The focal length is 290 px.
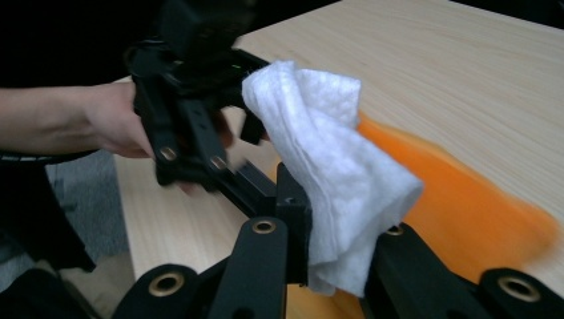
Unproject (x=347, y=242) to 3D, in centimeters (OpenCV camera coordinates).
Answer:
(1.5, 1.9, 6.5)

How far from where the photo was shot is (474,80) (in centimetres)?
34.2

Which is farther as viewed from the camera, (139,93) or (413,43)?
(413,43)

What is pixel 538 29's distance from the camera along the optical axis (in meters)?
0.401

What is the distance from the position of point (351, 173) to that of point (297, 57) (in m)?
0.400

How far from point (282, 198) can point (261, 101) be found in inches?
1.14

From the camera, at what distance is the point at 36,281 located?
307 mm

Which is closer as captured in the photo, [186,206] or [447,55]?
[186,206]

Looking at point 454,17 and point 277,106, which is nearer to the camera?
point 277,106

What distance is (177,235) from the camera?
24.9 cm

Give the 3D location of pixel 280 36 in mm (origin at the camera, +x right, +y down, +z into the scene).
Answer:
(-3, -211, 496)

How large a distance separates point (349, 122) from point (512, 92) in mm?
337

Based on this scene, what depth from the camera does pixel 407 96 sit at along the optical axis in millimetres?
338

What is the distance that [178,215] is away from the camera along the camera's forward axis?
262 millimetres

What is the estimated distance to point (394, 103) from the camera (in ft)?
1.090

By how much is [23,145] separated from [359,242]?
0.309 m

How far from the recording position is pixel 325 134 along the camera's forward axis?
0.249 feet

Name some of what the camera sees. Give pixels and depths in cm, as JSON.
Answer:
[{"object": "crumpled white wet wipe", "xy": [337, 173], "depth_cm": 6.9}]
